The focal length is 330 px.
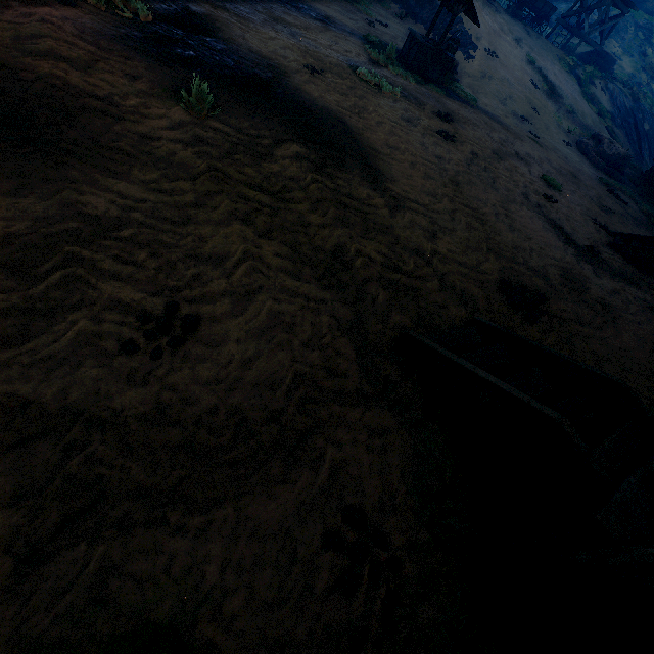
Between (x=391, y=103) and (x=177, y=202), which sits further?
(x=391, y=103)

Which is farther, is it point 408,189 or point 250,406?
point 408,189

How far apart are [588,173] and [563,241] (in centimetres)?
926

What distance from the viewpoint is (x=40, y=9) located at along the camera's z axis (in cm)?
435

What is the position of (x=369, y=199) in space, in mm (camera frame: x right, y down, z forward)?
(634, -1903, 4891)

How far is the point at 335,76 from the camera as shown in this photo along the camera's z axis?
750 centimetres

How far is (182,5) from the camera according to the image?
6.32 m

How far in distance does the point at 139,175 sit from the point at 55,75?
181cm

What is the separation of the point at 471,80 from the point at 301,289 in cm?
1711

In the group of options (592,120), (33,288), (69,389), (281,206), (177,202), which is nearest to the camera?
(69,389)

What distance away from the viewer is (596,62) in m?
25.8

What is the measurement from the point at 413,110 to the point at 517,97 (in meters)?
11.7

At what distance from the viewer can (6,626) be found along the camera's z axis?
1.44 metres

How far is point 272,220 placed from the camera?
3.73 m

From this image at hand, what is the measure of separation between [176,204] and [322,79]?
226 inches

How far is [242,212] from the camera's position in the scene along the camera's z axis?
142 inches

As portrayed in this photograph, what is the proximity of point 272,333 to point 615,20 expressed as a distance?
35.2 m

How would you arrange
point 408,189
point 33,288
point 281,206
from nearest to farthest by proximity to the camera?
1. point 33,288
2. point 281,206
3. point 408,189

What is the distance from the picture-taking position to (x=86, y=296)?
7.88 ft

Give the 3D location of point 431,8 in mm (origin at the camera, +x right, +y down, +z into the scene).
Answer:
(5555, -16883, 17344)

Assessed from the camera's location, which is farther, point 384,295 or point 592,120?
point 592,120

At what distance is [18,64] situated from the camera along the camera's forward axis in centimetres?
358

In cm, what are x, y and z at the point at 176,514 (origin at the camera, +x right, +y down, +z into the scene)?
(-87, 108, 188)
